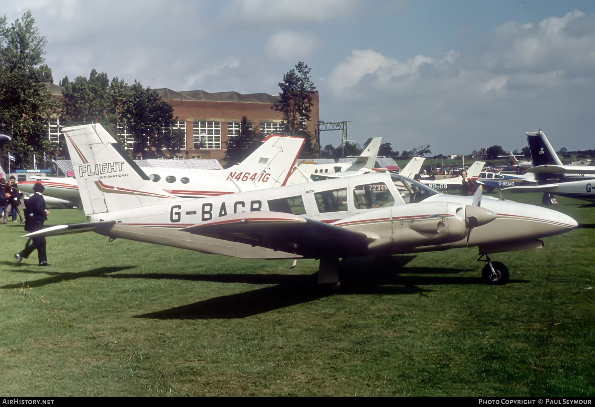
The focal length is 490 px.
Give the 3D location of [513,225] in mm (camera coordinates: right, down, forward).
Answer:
(3867, 396, 8789)

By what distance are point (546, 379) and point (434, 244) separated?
13.1ft

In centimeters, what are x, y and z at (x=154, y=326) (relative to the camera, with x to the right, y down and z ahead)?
(-207, 178, 713)

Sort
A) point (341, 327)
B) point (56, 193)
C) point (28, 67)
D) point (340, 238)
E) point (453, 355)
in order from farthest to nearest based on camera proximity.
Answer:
point (28, 67) > point (56, 193) > point (340, 238) > point (341, 327) > point (453, 355)

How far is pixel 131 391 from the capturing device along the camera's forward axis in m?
4.76

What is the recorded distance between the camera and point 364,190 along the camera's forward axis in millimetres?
9375

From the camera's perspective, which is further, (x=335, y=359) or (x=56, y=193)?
(x=56, y=193)

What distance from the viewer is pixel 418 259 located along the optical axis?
40.7 ft

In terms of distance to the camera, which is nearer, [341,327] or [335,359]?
[335,359]

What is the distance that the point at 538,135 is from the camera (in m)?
27.1

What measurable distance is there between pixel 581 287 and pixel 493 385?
4907 millimetres

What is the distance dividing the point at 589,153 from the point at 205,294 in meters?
42.7

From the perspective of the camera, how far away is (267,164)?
1948 centimetres

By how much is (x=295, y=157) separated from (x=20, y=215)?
12745 millimetres

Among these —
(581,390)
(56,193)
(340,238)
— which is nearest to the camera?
(581,390)

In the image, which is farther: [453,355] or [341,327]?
[341,327]

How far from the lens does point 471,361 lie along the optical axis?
5.33m

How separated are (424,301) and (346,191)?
257cm

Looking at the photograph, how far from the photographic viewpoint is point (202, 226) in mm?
7039

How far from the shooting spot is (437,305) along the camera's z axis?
25.5 feet

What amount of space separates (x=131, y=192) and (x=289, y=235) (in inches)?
202

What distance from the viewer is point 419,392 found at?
461cm

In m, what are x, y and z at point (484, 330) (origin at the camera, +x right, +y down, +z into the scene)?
(2.44, 1.66, 6.41)
